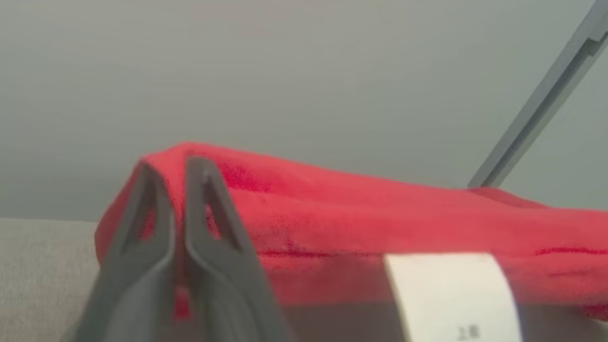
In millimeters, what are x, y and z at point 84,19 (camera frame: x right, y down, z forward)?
(-203, -140, 452)

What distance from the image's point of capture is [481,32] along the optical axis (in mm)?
644

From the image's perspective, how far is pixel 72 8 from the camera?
1.448 ft

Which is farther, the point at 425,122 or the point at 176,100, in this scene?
the point at 425,122

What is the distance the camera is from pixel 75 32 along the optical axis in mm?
457

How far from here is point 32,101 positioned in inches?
19.10

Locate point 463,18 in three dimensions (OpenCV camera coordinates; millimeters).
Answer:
(175, -171, 620)

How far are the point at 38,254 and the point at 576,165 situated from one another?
802 millimetres

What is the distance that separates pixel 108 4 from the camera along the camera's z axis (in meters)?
0.45

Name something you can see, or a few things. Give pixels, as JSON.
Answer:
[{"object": "white care label", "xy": [456, 334]}]

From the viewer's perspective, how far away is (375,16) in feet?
1.89

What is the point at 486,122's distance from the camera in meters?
0.75

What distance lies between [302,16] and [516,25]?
10.69 inches

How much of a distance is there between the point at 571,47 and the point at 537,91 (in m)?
0.07

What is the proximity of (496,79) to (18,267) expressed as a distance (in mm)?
608

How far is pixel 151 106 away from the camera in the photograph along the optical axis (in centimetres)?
54.4
